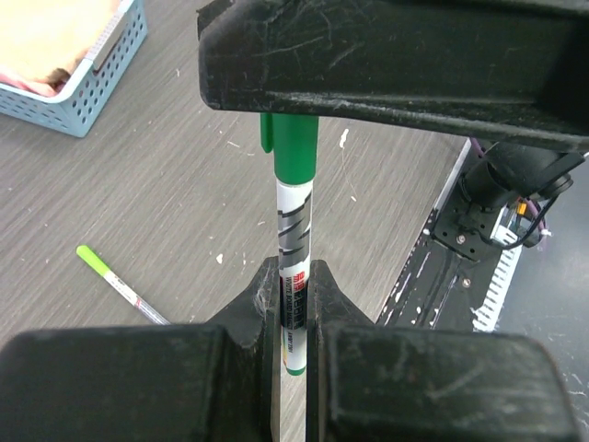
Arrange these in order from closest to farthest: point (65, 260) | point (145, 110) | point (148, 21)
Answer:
point (65, 260) → point (145, 110) → point (148, 21)

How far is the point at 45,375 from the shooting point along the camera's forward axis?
0.107 ft

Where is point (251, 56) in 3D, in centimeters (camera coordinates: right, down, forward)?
(-0.7, -2.9, 6.2)

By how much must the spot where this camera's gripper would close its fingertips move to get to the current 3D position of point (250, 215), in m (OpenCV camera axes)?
(-0.051, -0.025, 0.289)

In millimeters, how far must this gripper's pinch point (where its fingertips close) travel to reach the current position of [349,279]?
291

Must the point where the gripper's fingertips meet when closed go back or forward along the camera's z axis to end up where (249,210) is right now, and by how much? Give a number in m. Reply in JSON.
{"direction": "forward", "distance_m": 0.291}

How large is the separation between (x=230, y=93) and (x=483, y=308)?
1.511ft

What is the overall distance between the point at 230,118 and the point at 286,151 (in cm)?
42.4

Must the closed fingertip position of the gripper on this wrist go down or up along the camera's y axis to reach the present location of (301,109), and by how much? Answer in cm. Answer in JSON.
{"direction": "up", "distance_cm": 3.9}

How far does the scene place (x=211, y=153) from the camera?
1.508ft

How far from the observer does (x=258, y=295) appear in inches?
4.02

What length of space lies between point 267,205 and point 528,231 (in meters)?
0.317

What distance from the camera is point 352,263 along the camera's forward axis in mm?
436

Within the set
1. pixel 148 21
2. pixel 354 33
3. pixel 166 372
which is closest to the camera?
pixel 166 372

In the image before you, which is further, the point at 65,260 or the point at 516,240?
the point at 516,240

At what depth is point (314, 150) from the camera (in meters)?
0.088

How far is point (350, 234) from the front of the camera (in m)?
0.449

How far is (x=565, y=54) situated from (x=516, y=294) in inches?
18.21

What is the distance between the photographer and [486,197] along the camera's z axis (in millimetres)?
451

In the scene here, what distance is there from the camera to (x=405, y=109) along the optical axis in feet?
0.225

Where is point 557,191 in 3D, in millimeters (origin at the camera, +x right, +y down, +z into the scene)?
(263, -32, 358)

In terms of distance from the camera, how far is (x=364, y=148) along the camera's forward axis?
0.497 meters

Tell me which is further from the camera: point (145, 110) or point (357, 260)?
point (145, 110)

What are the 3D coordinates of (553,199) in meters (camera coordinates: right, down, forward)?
(0.283, -0.025, 0.390)

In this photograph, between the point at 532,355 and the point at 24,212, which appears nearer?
the point at 532,355

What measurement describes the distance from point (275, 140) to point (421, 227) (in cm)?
41.8

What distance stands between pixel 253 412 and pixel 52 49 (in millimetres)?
483
